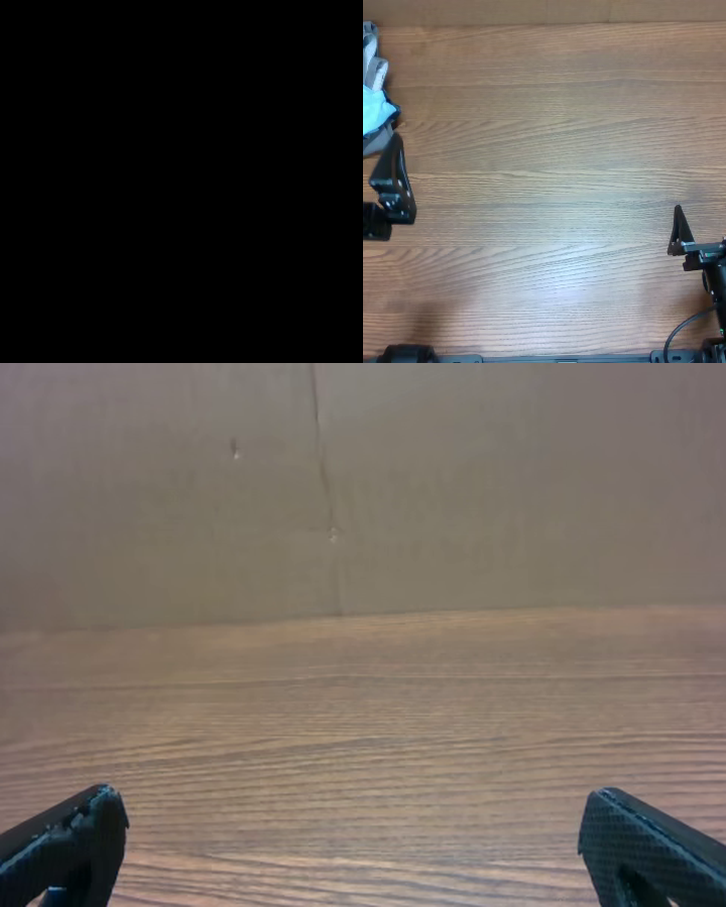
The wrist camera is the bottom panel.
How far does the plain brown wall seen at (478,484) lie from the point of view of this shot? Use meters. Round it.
Estimated at 0.56 m.

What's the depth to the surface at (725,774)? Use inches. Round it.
13 in, roughly.

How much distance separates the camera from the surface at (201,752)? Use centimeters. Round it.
About 41 cm from the camera.

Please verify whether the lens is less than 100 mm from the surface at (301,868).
no

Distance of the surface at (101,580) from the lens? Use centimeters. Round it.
Somewhere near 65 cm.

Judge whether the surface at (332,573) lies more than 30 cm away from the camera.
yes

